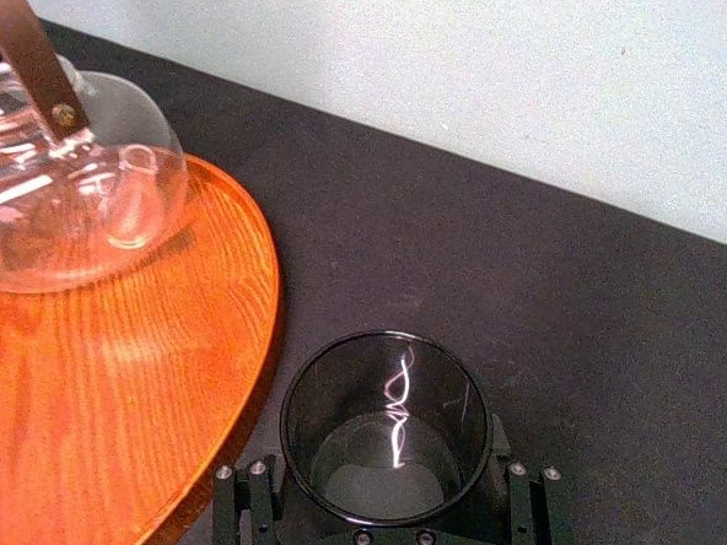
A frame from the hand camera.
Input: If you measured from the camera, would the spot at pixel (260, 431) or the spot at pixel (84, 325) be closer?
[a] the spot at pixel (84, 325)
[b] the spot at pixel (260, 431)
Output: b
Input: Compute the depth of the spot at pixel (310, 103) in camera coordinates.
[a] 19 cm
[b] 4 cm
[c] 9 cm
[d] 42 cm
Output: d
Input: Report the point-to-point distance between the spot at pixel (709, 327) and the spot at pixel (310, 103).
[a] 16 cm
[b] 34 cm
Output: b
